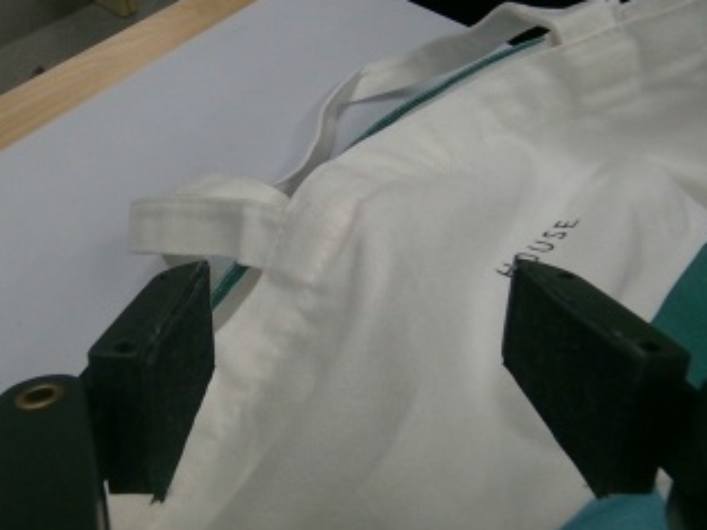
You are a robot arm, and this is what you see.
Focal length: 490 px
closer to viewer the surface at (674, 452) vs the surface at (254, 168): the surface at (674, 452)
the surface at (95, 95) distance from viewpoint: 332 mm
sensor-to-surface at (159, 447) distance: 70 mm
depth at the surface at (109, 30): 1345 mm
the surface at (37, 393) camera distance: 62 mm
